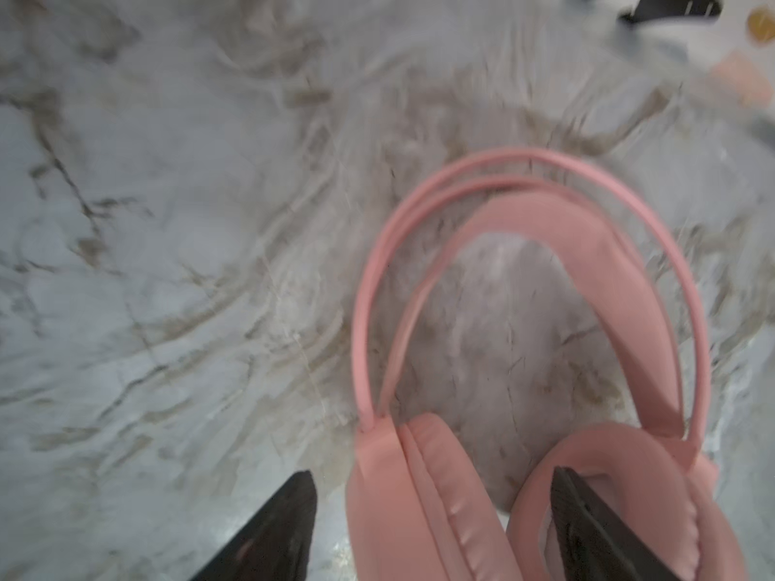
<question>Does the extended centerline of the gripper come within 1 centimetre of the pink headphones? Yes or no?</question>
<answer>No</answer>
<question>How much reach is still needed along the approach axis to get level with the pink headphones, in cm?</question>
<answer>0.7</answer>
